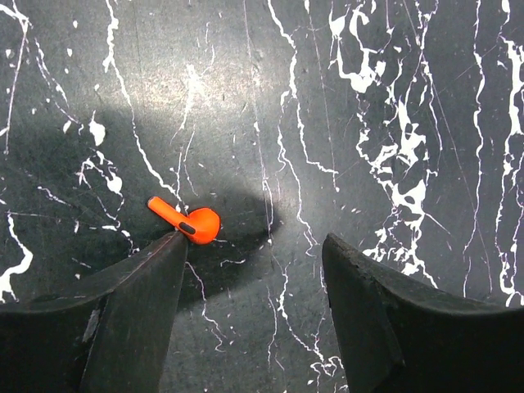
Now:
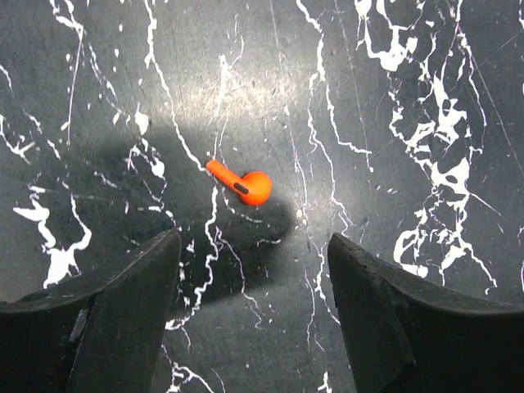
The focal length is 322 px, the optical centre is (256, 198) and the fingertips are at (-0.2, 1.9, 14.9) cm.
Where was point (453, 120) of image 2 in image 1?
[413, 144]
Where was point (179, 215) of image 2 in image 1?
[137, 235]
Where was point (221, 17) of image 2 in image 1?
[191, 23]
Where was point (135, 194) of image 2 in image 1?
[87, 212]
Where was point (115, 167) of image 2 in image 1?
[63, 181]
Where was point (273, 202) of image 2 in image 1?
[238, 222]
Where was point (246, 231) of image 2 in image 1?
[209, 251]
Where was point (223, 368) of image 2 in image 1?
out of view
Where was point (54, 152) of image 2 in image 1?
out of view
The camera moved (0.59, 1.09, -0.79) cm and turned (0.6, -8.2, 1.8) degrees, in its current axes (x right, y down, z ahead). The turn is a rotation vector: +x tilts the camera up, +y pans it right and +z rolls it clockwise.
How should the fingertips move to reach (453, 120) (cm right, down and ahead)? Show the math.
Same point in image 1: (413, 144)
Lens distortion: small
Corrected for the turn = (413, 144) rotated by (-0.6, 8.2, -1.8) degrees = (472, 137)
Disparity in x = 472 − 453 = 19 px
Pixels from centre = 472 − 256 = 216 px
Depth = (focal length × move right − pixels from centre × move ahead) ÷ disparity = (322 × 0.59 − 216 × (-0.79)) ÷ 19 = (189.98 − (-170.64)) ÷ 19 = 360.62 ÷ 19 = 19.0 cm
Right of the camera ≈ 11.8 cm
Down from the camera ≈ -4.7 cm
Offset = (right, down, depth) − fingertips = (11.8, -4.7, 19.0) − (-0.2, 1.9, 14.9) = (12.0, -6.6, 4.1) cm
Is that point where the fingertips would close? no
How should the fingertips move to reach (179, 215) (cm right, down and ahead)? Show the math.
Same point in image 1: (137, 235)
Lens distortion: small
Corrected for the turn = (137, 235) rotated by (-0.6, 8.2, -1.8) degrees = (188, 240)
Disparity in y = 240 − 215 = 25 px
Pixels from centre = 240 − 198 = 42 px
Depth = (focal length × move down − pixels from centre × move ahead) ÷ disparity = (322 × 1.09 − 42 × (-0.79)) ÷ 25 = (350.98 − (-33.18)) ÷ 25 = 384.16 ÷ 25 = 15.4 cm
Right of the camera = (x − centre x) × depth ÷ focal length = (179 − 256) × 15.4 ÷ 322 = -3.7 cm
Down from the camera = (y − centre y) × depth ÷ focal length = (215 − 198) × 15.4 ÷ 322 = 0.8 cm
Offset = (right, down, depth) − fingertips = (-3.7, 0.8, 15.4) − (-0.2, 1.9, 14.9) = (-3.5, -1.1, 0.5) cm
Is that point where the fingertips would close? maybe
